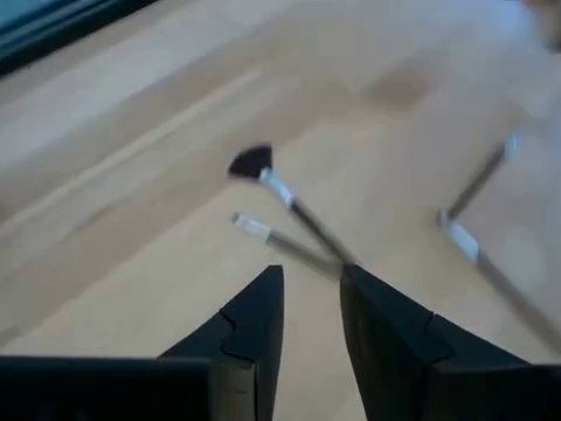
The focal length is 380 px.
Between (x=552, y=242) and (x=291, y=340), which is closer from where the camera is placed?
(x=291, y=340)

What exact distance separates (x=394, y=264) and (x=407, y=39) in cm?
27.3

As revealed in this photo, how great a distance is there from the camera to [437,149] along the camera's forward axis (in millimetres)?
379

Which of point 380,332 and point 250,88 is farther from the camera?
point 250,88

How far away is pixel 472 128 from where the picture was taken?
1.294 feet

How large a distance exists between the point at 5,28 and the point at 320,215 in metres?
0.382

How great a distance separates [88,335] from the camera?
27.8 centimetres

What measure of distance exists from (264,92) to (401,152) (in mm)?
149

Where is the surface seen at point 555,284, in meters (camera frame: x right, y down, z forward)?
(0.235, 0.063, 0.330)

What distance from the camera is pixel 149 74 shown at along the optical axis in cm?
38.6

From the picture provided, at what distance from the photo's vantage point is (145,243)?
1.021 ft

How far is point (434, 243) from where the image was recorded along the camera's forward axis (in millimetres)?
335

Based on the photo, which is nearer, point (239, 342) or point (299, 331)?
point (239, 342)

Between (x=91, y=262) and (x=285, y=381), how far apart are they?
0.589 feet

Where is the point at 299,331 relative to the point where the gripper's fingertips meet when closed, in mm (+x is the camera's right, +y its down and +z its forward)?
(9, 74, 184)

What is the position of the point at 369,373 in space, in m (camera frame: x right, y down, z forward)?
(0.019, 0.034, 0.080)

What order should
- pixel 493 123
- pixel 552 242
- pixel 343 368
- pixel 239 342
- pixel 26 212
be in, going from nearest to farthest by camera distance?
1. pixel 239 342
2. pixel 343 368
3. pixel 26 212
4. pixel 552 242
5. pixel 493 123

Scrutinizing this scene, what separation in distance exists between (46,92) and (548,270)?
19.49 inches

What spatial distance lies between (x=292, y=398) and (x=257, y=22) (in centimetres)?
38.5

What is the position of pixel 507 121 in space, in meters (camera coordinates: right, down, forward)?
(0.236, -0.093, 0.403)

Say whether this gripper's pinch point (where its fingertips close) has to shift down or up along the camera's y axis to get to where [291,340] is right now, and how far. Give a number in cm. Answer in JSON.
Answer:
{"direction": "down", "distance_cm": 8.0}

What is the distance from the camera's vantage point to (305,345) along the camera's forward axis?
28.9cm

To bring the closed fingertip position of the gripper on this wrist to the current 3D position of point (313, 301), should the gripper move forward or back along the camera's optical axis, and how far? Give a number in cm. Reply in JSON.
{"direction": "forward", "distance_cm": 19.5}

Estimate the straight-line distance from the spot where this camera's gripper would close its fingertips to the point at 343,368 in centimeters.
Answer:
20.6

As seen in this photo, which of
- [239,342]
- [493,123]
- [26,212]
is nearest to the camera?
[239,342]

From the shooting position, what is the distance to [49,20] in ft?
1.254

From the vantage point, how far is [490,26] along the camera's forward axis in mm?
463
